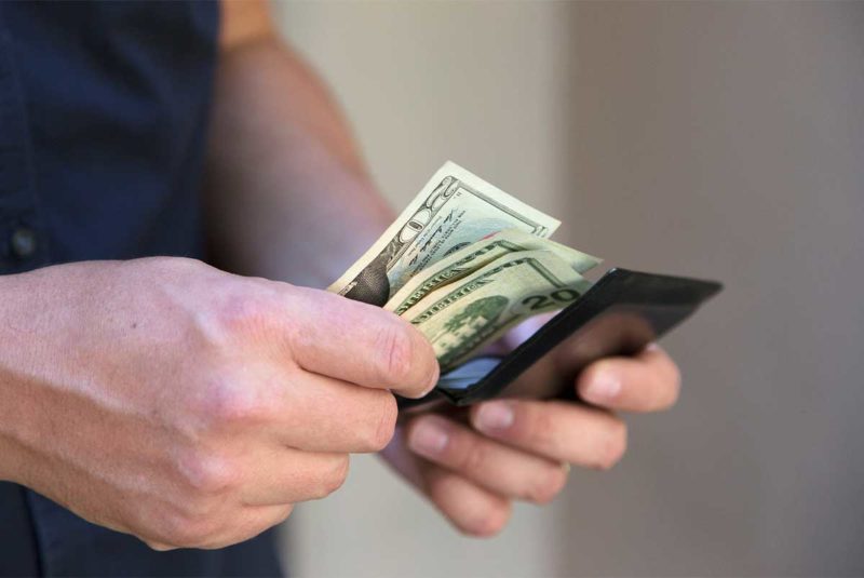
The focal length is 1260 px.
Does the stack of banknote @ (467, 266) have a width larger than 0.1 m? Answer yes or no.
No.

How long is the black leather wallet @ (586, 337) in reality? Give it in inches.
Around 4.8 in long.

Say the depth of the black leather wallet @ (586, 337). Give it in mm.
457 mm or so.

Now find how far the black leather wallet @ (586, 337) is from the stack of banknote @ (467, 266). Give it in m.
Roughly 0.072 m in a straight line.

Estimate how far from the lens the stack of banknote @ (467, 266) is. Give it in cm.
The camera is 40.7 cm from the stack of banknote @ (467, 266).

